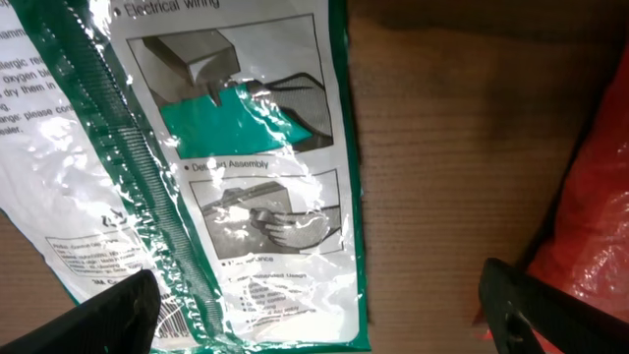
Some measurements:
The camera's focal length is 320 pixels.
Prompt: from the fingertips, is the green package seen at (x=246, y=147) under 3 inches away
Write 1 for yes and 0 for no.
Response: 1

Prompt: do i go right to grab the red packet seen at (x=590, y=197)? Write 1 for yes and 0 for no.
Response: 1

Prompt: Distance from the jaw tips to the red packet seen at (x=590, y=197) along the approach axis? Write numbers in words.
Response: One inch

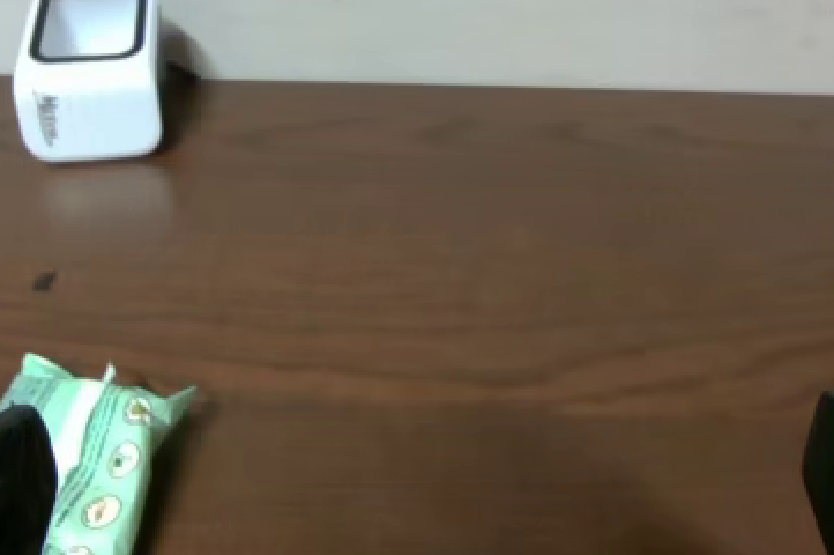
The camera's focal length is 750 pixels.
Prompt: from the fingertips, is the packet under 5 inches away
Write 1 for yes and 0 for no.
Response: 0

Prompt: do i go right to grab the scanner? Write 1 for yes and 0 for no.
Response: 0

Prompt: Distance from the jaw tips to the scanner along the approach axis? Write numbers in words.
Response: Fifteen inches

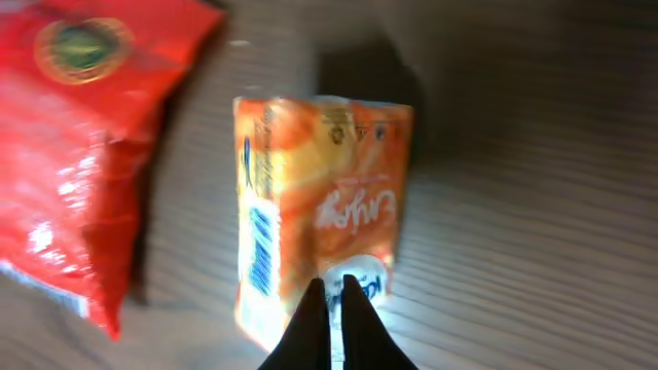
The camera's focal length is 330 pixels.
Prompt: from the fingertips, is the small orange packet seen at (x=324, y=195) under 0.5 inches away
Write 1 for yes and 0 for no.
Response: 0

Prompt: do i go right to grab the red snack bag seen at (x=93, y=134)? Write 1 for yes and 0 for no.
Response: 0

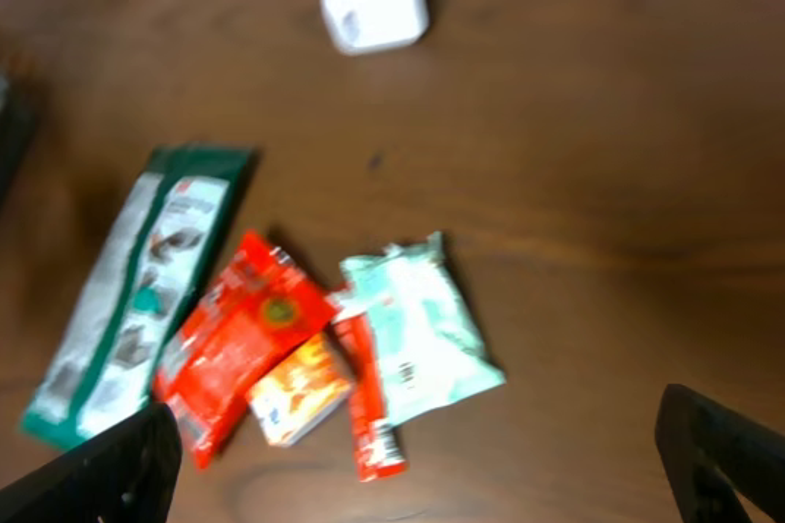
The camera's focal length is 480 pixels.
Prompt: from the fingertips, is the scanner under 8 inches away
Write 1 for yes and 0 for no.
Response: 0

